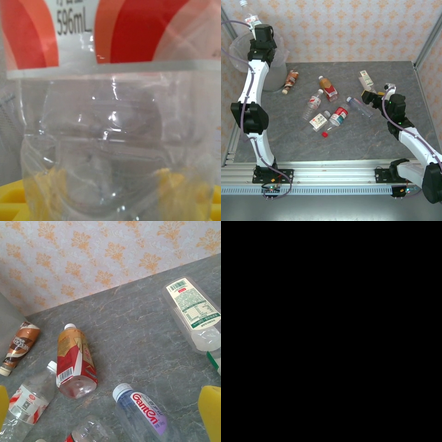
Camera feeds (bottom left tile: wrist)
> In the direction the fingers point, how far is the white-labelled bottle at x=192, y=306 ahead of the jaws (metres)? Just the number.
0.204
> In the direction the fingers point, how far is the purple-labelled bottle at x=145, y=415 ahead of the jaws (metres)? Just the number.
0.093
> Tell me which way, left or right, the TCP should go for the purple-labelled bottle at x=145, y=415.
right
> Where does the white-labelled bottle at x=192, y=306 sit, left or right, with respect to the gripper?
right
